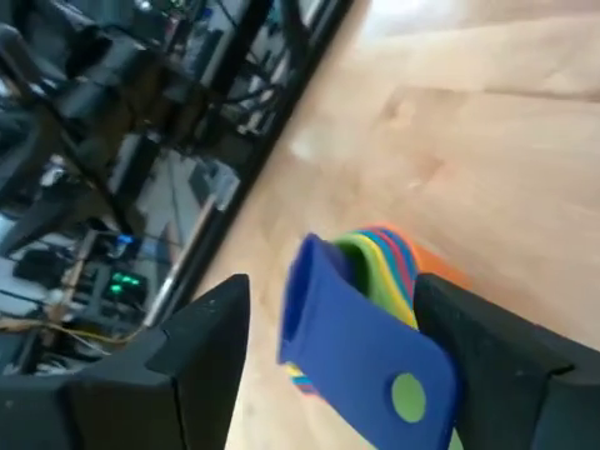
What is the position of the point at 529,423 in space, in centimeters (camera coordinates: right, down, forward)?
(3.6, 3.1, 6.3)

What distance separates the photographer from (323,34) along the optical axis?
51.1 cm

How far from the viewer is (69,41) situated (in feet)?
1.074

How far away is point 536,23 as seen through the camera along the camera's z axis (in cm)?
23.6

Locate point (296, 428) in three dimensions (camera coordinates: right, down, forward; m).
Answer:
(-0.002, 0.139, 0.274)

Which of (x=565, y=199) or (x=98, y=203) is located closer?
(x=565, y=199)

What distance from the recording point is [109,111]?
0.309 metres

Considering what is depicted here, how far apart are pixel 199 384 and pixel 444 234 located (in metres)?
0.194

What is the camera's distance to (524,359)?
6.3cm

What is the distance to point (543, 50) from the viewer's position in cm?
22.5

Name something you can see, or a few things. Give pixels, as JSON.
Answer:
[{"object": "blue handle", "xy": [361, 350]}]

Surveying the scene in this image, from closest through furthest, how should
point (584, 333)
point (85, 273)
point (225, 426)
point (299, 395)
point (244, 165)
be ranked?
1. point (225, 426)
2. point (584, 333)
3. point (299, 395)
4. point (244, 165)
5. point (85, 273)

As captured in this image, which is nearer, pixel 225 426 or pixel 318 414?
pixel 225 426

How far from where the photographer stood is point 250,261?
45.3 cm

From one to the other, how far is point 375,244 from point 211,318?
0.109 metres

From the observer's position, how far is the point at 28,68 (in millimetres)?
246

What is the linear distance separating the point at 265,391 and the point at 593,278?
248 millimetres

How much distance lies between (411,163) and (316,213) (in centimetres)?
11.3
